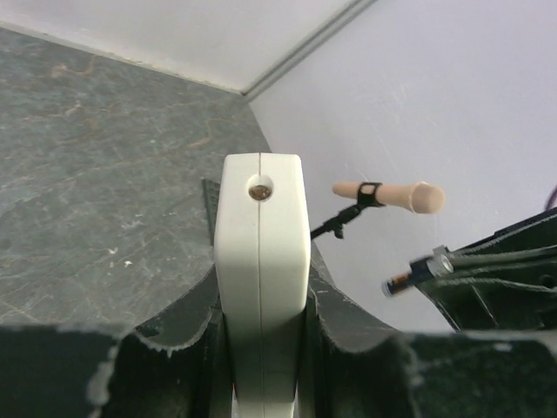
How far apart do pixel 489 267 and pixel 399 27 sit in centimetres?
72.5

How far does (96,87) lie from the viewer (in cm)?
56.9

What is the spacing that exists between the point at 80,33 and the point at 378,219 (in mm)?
673

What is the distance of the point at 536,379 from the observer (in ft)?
0.107

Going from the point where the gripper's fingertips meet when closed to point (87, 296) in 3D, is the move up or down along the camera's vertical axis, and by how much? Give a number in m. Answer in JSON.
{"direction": "down", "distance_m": 0.079}

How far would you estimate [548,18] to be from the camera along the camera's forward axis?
0.673 metres

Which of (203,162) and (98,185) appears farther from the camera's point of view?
(203,162)

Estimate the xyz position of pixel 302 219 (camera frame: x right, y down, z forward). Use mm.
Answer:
(5, 2, 83)

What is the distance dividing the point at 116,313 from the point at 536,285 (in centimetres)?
41.0

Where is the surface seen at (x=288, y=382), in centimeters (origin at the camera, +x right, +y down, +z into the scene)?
(0.3, 4.8, 10.4)

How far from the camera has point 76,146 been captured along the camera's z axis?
49.2 centimetres

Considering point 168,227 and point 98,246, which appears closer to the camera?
point 98,246

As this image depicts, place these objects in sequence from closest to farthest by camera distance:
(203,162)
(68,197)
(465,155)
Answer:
(68,197), (203,162), (465,155)

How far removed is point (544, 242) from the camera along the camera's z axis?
0.240 m

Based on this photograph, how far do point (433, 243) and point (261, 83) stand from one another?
56.9 cm

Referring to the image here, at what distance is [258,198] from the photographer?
89mm

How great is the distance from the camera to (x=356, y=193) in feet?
2.199

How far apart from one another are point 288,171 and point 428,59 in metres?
0.810

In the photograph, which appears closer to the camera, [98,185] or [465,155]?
[98,185]

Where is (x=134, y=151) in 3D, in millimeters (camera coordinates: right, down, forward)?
(-222, -89, 572)

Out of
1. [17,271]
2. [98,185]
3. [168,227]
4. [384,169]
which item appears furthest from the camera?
[384,169]

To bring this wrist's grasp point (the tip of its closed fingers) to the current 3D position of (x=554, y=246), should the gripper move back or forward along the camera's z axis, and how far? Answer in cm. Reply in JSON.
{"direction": "forward", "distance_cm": 8.9}

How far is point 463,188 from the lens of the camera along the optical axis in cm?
76.2

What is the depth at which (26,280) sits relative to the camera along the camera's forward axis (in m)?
0.374

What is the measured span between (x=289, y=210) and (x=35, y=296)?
39.3 cm

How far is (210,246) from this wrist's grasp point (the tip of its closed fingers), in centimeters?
47.2

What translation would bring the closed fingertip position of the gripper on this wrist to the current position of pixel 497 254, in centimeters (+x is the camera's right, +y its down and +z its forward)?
(14.0, 0.9, 8.3)
